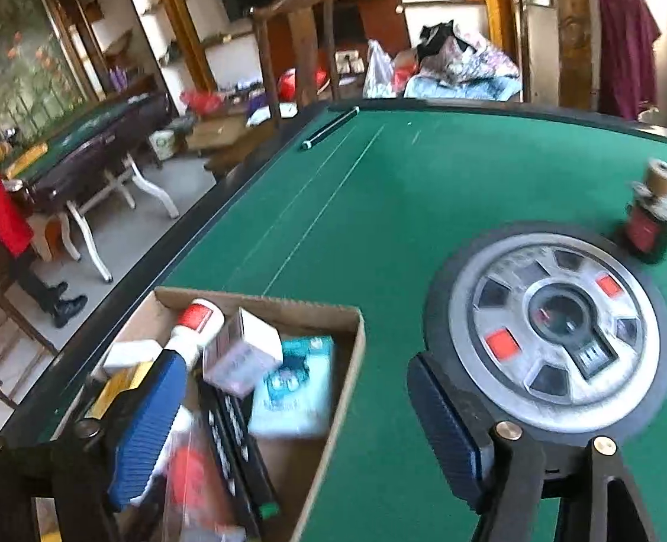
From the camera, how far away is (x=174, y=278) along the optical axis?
1.214ft

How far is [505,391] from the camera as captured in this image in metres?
0.214

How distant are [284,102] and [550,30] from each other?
1.587m

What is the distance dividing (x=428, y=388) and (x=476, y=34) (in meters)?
1.881

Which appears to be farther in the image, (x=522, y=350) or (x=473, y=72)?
(x=473, y=72)

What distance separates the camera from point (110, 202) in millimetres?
2387

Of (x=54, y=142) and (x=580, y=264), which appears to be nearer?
(x=580, y=264)

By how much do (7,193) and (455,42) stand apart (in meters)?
2.221

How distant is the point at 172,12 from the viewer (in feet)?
6.600

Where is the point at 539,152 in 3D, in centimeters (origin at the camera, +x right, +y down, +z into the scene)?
(27.4, -15.0, 40.5)

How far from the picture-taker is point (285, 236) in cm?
38.2

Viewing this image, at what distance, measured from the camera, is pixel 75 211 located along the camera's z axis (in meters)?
1.461

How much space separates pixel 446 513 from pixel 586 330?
6.53 inches

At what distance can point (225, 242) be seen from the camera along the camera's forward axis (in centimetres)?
39.8

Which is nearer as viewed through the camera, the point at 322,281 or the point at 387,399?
the point at 387,399

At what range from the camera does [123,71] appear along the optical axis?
2460 mm

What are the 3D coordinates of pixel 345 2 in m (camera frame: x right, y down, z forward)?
(0.113, -1.570, 1.715)

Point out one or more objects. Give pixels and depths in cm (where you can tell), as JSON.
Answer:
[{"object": "green felt game table", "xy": [420, 181], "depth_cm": 40.5}, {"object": "dark pen", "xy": [331, 128], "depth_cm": 55.5}, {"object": "tan cap", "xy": [661, 178]}, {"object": "shallow brown cardboard box", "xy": [343, 323], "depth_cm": 25.0}]
